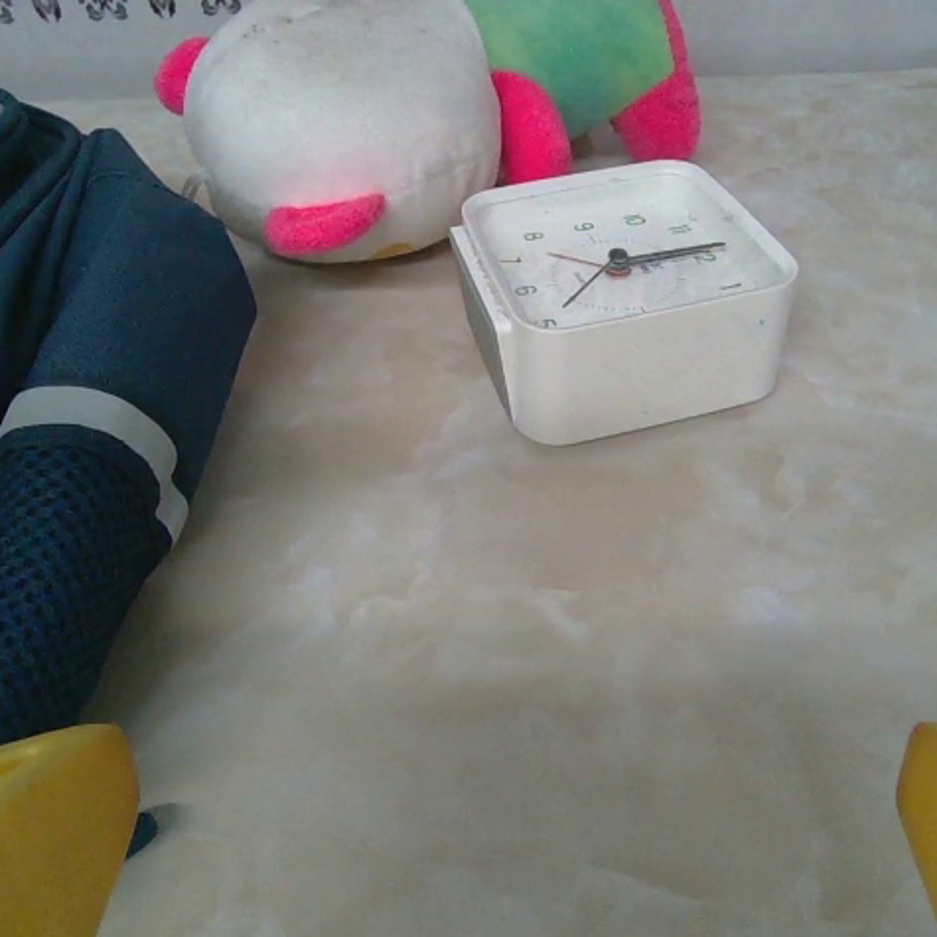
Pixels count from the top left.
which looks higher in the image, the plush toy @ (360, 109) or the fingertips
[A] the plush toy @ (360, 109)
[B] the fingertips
[A]
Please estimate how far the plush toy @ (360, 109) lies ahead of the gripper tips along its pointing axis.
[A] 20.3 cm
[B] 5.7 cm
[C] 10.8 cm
[A]
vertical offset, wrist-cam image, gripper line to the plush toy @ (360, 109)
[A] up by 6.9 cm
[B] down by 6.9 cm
[A]
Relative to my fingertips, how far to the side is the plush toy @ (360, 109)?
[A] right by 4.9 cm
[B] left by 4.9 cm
[B]
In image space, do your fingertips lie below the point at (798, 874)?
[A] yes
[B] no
[B]
